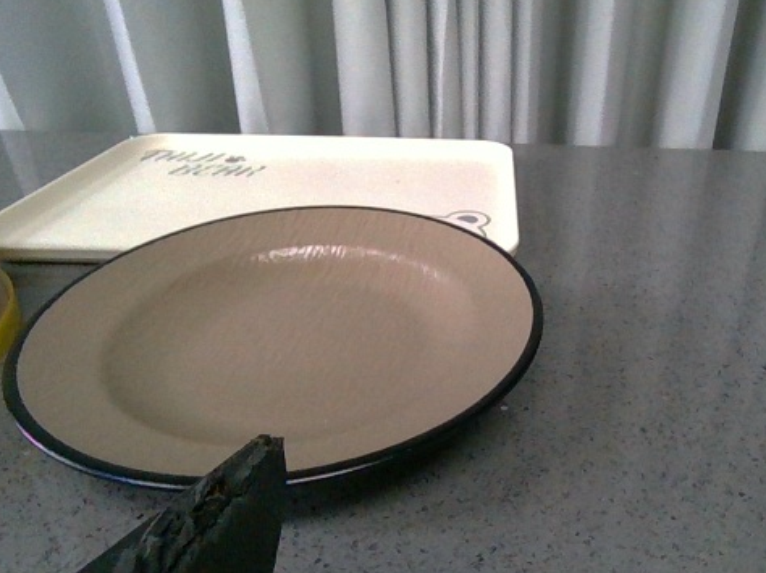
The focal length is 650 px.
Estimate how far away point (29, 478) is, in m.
0.264
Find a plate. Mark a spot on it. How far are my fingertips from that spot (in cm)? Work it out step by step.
Where the fingertips would meet: at (529, 455), depth ≈ 10.0 cm
Plate: at (346, 331), depth ≈ 31.9 cm
Forward = object depth - fingertip depth = 31.9 - 10.0 = 21.9 cm
Right of the fingertips ≈ -7.3 cm
Down from the fingertips ≈ -1.2 cm
Straight-line distance = √(forward² + right² + down²) = √(21.9² + (-7.3)² + (-1.2)²) = 23.1 cm
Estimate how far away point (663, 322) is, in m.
0.381
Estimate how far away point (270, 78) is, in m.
0.665
